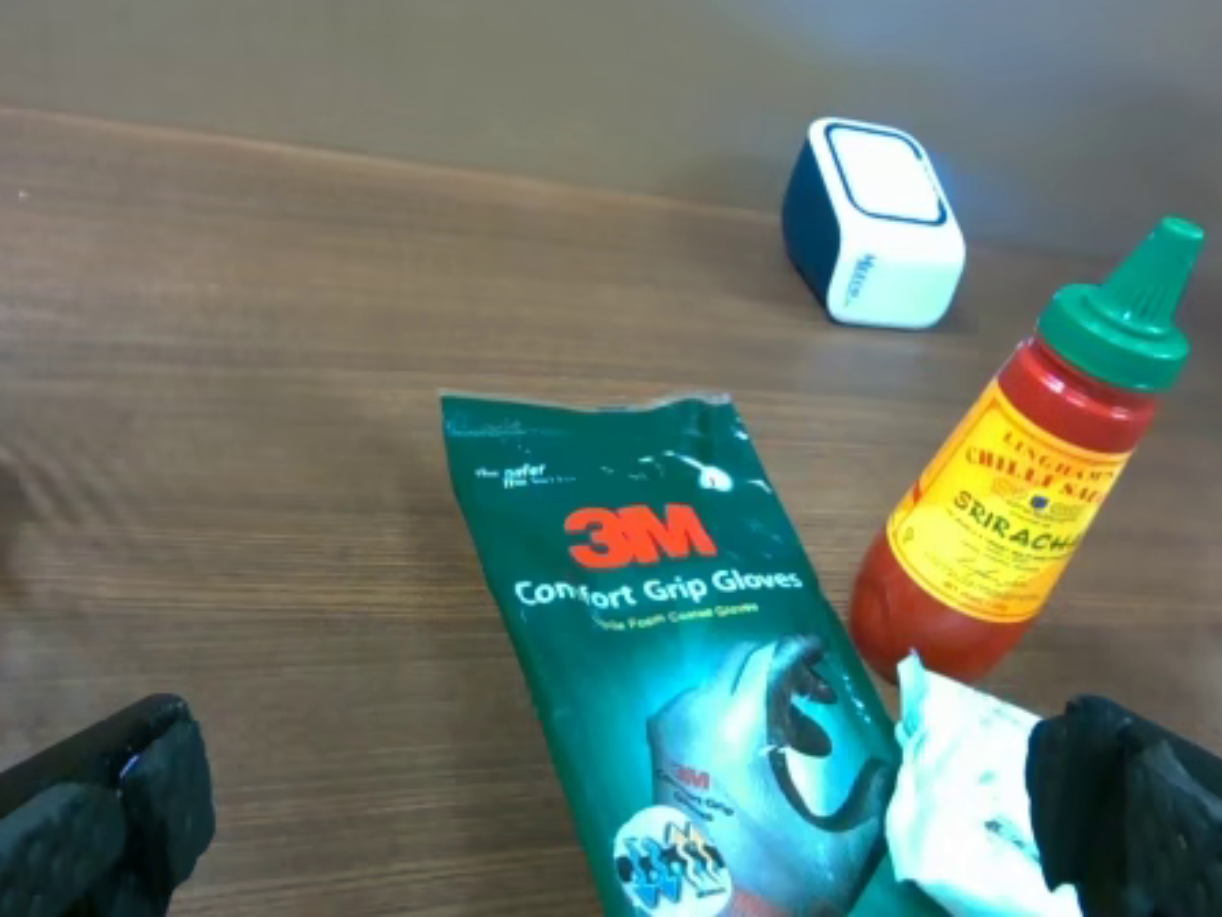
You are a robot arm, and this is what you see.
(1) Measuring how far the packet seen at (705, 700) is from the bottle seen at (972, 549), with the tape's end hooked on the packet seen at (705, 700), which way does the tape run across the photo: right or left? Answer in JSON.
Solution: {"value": "right"}
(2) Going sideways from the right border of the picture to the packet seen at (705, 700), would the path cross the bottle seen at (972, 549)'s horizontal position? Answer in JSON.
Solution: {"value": "yes"}
